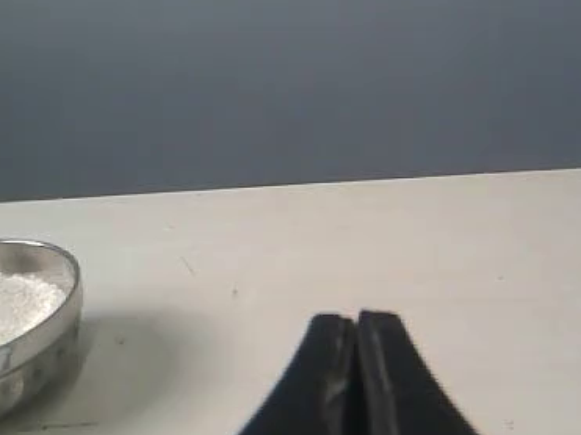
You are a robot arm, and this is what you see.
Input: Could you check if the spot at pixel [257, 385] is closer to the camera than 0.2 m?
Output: No
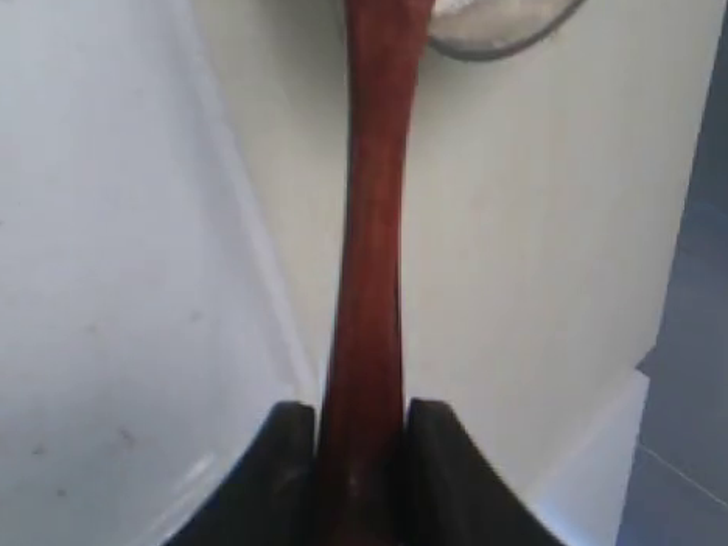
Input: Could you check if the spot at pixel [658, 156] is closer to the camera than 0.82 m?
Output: Yes
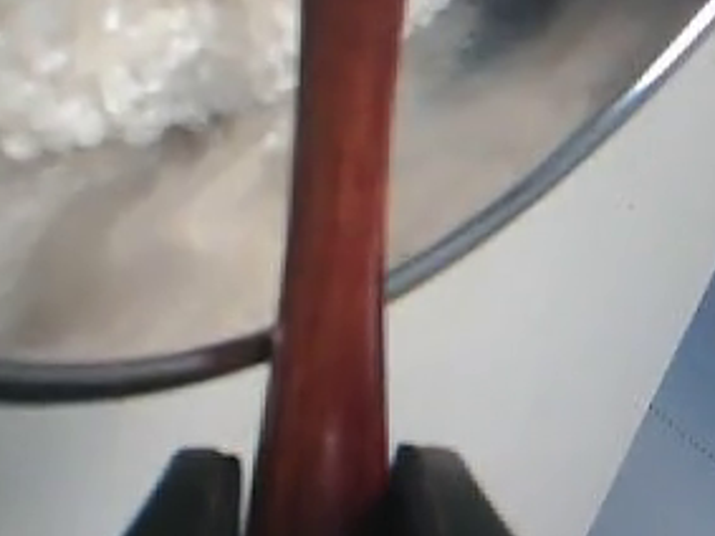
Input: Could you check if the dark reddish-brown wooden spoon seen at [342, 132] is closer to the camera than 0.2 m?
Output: Yes
